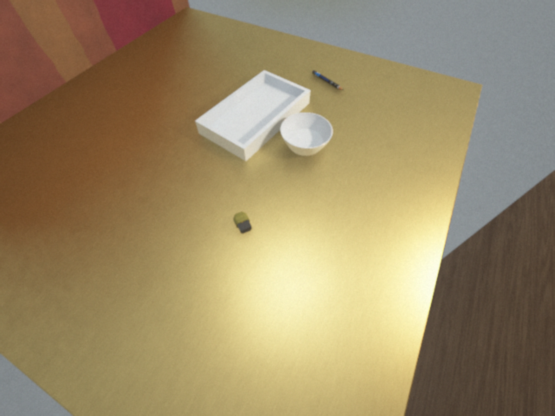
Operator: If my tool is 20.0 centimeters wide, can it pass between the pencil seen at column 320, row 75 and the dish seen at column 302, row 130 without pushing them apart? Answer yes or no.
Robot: No.
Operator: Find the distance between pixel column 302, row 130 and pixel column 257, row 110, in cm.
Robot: 10.3
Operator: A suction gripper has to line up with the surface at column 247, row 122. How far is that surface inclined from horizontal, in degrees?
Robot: 0
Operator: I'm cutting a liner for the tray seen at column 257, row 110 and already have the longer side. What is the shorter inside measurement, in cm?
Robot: 10.1
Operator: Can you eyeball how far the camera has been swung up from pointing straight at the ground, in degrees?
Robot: 33
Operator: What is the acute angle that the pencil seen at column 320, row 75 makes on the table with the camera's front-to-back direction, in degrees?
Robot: 41
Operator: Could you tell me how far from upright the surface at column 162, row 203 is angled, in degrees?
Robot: 90
